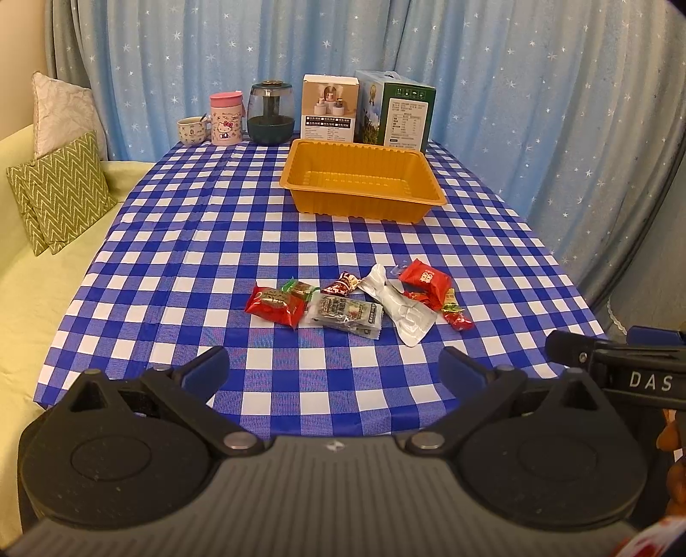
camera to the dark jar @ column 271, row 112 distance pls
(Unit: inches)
29.3 in
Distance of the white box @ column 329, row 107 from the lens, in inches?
27.6 in
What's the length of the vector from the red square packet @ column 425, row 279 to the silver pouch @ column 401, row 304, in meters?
0.054 m
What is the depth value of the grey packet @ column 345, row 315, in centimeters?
35.6 cm
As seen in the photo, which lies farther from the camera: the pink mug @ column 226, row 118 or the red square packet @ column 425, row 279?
The pink mug
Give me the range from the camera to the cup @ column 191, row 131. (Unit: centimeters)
73.8 cm
